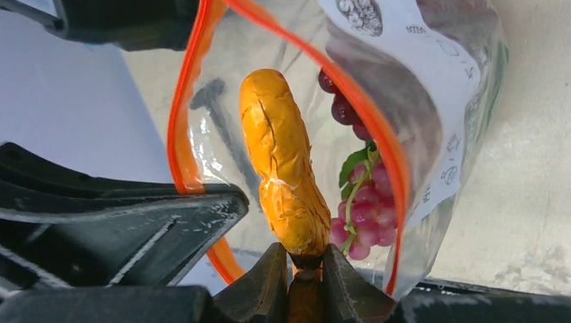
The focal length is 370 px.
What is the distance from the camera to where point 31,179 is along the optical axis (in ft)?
0.580

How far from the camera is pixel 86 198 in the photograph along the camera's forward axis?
17.8cm

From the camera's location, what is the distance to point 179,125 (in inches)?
6.44

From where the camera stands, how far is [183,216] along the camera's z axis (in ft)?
0.597

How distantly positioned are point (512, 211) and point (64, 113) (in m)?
0.639

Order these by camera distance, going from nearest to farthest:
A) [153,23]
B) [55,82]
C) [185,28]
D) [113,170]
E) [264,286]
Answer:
[264,286] → [153,23] → [185,28] → [55,82] → [113,170]

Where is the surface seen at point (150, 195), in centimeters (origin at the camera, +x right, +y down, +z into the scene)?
(-6.5, 1.7, 18.2)

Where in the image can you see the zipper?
(187, 99)

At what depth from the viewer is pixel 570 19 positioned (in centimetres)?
23.6

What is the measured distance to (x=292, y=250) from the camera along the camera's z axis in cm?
11.8

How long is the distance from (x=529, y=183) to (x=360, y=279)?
0.917 ft

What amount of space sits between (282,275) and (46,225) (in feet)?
0.407

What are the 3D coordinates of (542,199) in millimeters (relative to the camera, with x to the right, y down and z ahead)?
(223, 33, 298)

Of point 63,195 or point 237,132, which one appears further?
point 237,132

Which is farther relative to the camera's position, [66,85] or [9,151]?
[66,85]

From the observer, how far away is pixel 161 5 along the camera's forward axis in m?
0.296

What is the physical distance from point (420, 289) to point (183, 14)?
15.46 inches

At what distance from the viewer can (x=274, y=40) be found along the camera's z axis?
0.418 m
